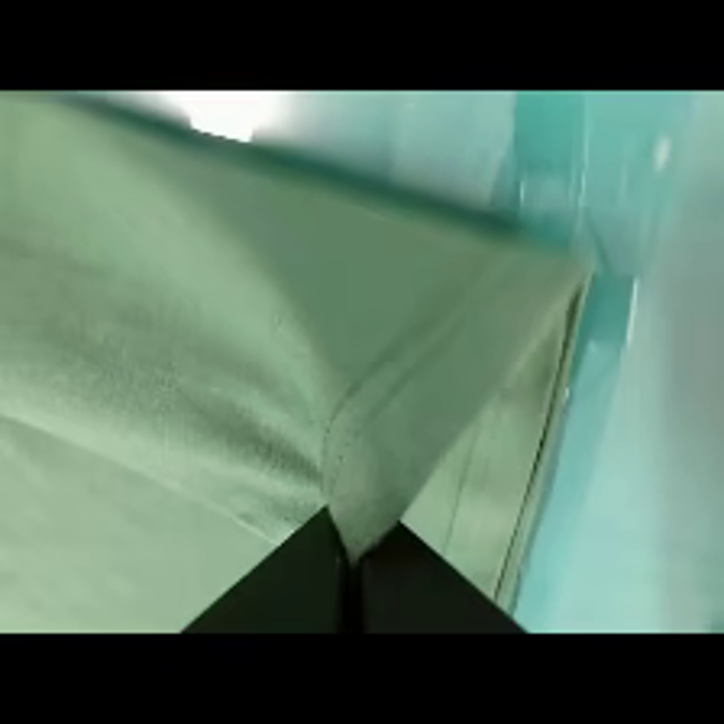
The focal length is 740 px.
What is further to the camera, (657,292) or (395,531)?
(657,292)

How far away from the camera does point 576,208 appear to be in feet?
0.766

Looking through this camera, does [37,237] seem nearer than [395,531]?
No

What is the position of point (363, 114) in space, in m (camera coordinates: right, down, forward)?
(0.016, -0.093, 0.240)

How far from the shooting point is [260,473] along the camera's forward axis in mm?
286

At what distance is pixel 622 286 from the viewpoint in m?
0.238

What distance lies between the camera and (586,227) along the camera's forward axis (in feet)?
0.770

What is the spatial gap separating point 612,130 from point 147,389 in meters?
0.184

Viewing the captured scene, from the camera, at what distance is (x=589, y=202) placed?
0.232 meters

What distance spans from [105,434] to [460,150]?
6.76 inches

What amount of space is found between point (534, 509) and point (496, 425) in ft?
0.121

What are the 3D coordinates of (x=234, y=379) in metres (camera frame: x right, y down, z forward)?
(-0.030, -0.008, 0.278)

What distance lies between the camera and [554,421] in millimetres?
255

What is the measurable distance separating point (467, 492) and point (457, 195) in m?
0.104

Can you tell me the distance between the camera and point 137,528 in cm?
31.2

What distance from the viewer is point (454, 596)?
114 mm

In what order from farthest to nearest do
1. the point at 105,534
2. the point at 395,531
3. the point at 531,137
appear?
the point at 105,534, the point at 531,137, the point at 395,531

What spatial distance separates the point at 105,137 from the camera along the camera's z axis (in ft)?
0.847

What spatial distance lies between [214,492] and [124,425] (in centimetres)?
4.5

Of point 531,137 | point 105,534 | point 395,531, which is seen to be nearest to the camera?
point 395,531

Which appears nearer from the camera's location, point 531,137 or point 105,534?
point 531,137

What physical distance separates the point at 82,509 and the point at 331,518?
19.5 centimetres

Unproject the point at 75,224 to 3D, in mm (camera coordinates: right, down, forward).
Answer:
(-88, -66, 273)
